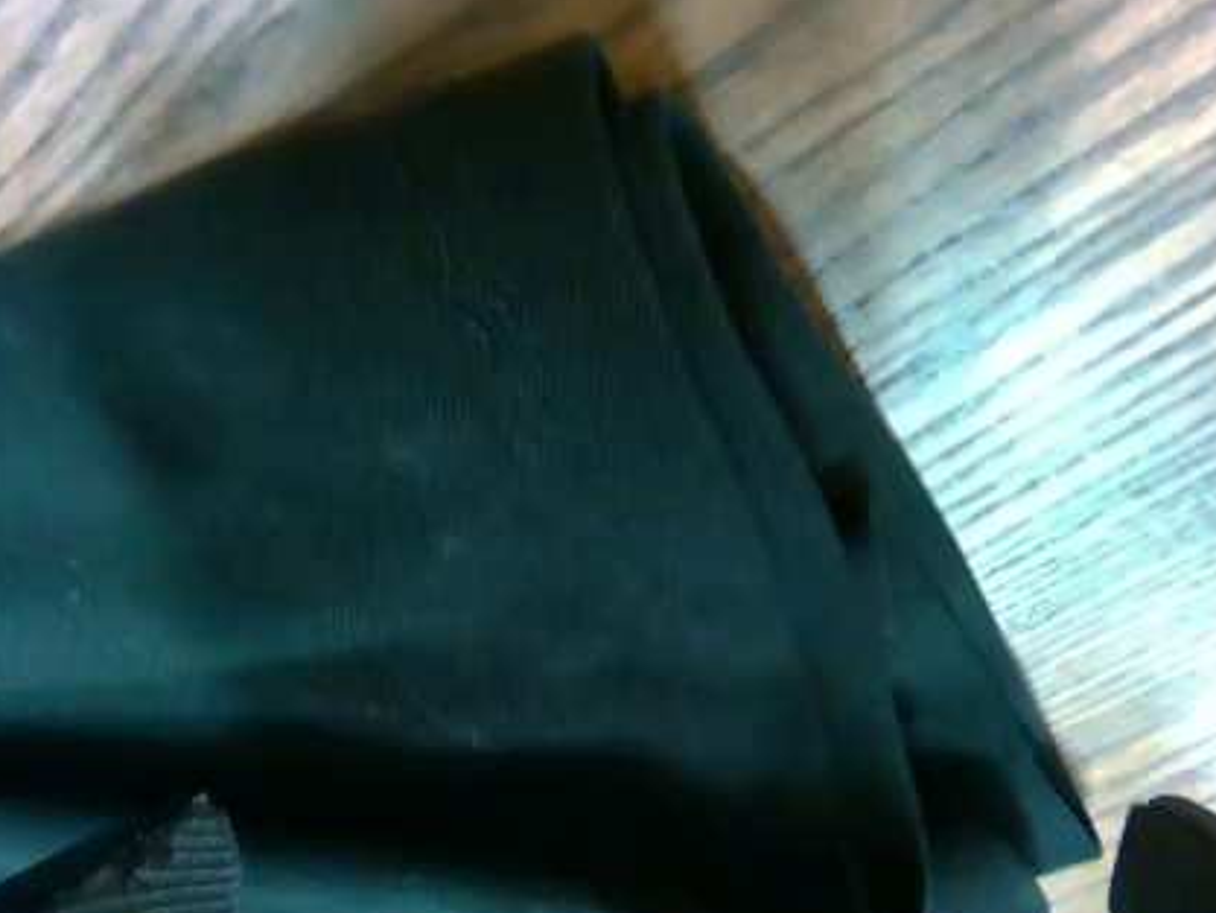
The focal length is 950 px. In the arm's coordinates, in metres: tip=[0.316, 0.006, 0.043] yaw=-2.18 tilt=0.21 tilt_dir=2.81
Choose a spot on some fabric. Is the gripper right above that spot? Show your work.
Fabric: at (354, 503)
Where the gripper would land: (657, 583)
Error right in the picture ~ -0.040 m
Error up in the picture ~ 0.011 m
Picture right, in the arm's axes = (cos(yaw), sin(yaw)) = (cos(-2.18), sin(-2.18)) = (-0.572, -0.820)
Picture up, in the arm's axes = (-sin(yaw), cos(yaw)) = (0.820, -0.572)
Move = error right * picture right + error up * picture up = -0.040 * (-0.572, -0.820) + 0.011 * (0.820, -0.572) = (0.032, 0.027) m
Goal = tip + move = (0.316, 0.006) + (0.032, 0.027) = (0.348, 0.033) m
Length of the move = sqrt(0.032**2 + 0.027**2) = 0.042 m
Lined up (within 0.02 m)? 0.042 >= 0.02, so no
